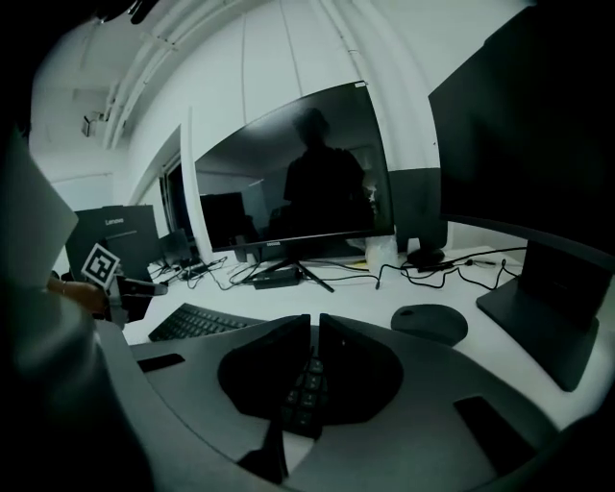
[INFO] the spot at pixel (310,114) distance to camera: 27 cm.
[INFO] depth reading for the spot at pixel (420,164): 38 cm.
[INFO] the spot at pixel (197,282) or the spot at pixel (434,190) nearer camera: The spot at pixel (434,190).
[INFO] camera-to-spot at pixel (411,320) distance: 16 cm.
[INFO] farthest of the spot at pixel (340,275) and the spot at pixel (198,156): The spot at pixel (198,156).
